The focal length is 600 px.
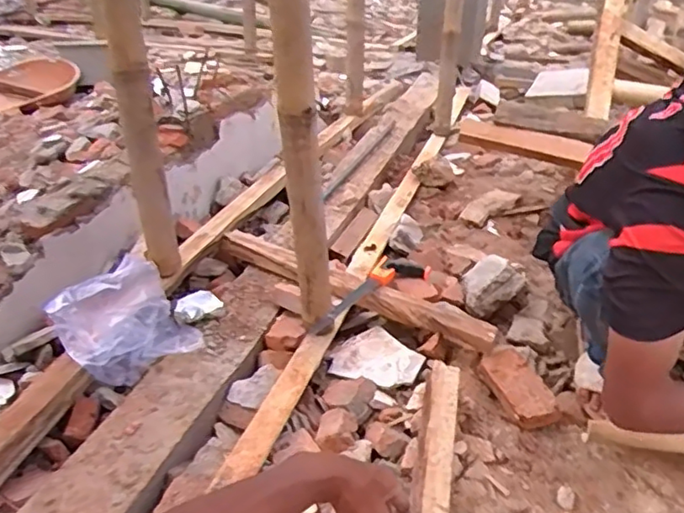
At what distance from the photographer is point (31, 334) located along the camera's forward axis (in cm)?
128.2

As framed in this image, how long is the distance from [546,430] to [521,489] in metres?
0.153

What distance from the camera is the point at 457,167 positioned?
2.181 meters

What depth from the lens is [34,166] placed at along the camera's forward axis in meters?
1.903

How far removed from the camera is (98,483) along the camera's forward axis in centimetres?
98.9

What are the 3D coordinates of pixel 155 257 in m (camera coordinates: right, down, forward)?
(-0.441, 0.003, 1.392)

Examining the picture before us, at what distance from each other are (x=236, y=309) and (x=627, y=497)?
86.3 centimetres

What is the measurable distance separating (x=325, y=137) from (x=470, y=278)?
1058 mm

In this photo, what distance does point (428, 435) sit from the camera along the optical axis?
3.317 feet

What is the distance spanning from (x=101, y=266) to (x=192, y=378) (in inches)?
16.98

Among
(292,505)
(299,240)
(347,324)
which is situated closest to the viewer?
(292,505)

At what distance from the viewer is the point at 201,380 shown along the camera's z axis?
1192 millimetres

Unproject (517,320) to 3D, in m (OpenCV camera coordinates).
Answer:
(0.403, 0.148, 1.388)

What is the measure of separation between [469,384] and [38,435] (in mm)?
831

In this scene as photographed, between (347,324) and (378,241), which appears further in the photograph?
(378,241)

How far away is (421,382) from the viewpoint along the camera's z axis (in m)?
1.211

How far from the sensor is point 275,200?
182.5cm

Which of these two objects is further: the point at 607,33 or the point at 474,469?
the point at 607,33

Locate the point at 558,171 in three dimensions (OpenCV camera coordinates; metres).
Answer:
(0.734, -0.288, 2.063)

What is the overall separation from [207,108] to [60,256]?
63.9cm

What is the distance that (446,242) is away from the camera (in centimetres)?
172.9

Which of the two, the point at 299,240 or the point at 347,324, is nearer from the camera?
the point at 299,240

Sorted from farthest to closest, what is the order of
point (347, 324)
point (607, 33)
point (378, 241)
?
point (607, 33), point (378, 241), point (347, 324)
